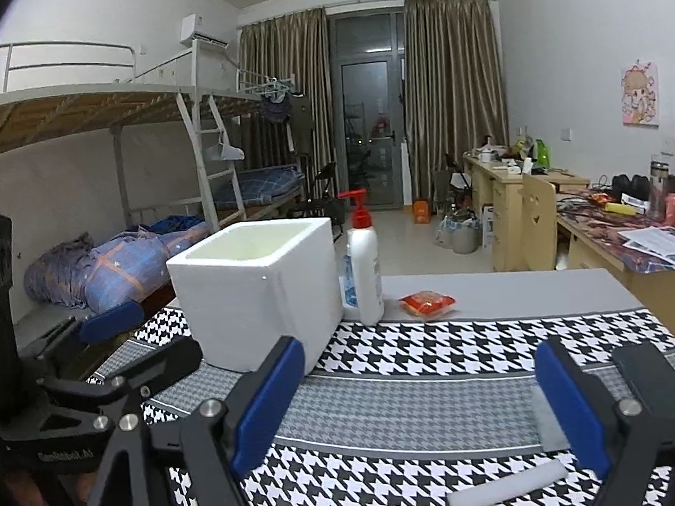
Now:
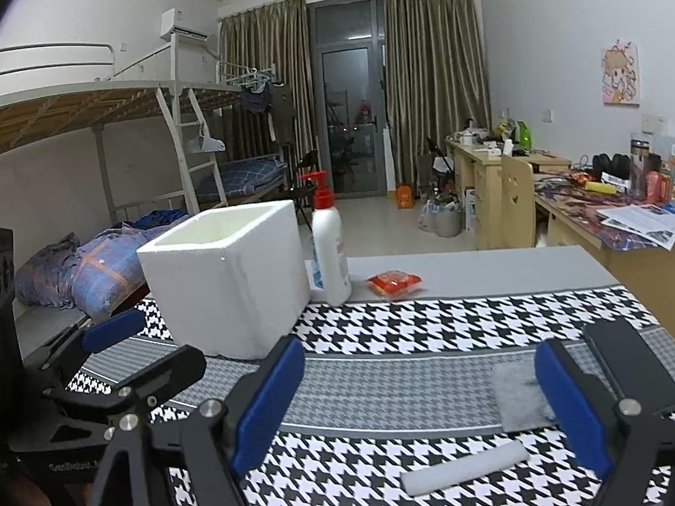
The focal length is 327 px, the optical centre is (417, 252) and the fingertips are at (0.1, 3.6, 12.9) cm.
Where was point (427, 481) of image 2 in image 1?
[472, 500]
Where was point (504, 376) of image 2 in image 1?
[542, 398]
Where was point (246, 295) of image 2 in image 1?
[286, 314]
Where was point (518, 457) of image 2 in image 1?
[557, 475]
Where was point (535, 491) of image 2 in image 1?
out of view
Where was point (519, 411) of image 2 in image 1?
[557, 432]
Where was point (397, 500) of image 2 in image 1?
out of view
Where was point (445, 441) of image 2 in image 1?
[487, 461]
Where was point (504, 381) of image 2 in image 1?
[542, 402]
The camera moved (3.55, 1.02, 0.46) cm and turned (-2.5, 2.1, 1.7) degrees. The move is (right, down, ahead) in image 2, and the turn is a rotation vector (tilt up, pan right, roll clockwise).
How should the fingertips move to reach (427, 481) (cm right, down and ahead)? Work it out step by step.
In image 1: (472, 500)
Lens distortion: too large to triangulate
Depth by eye ≈ 21.1 cm
Right of the camera ≈ 0.8 cm
Down from the camera ≈ 18.1 cm
From the fingertips = (right, down, depth) - fingertips = (0.8, 18.1, 21.1) - (0.1, 3.6, 12.9) = (0.7, 14.5, 8.2) cm
Between the fingers? no
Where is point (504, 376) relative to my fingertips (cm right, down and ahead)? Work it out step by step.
In image 1: (542, 398)
Lens distortion: too large to triangulate
Depth by eye ≈ 29.5 cm
Right of the camera ≈ 8.5 cm
Down from the camera ≈ 12.2 cm
From the fingertips = (right, down, depth) - fingertips = (8.5, 12.2, 29.5) - (0.1, 3.6, 12.9) = (8.4, 8.6, 16.6) cm
Between the fingers? no
